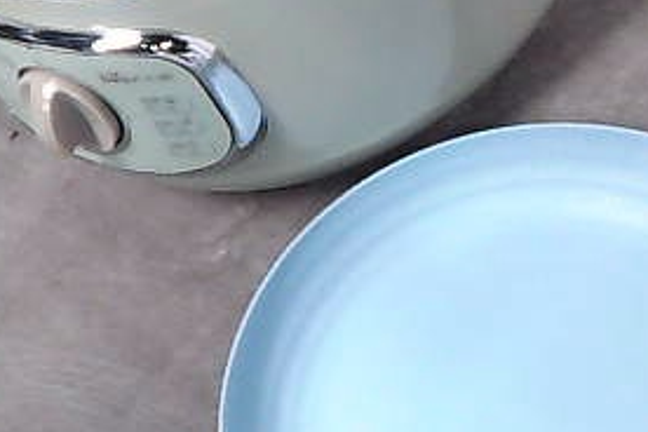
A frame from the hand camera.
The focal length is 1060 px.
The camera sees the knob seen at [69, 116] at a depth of 35.6cm.
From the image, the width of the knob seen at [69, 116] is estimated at 3.7cm.
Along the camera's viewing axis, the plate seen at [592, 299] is 35.5cm out.
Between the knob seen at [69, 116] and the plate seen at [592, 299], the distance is 18.6cm.
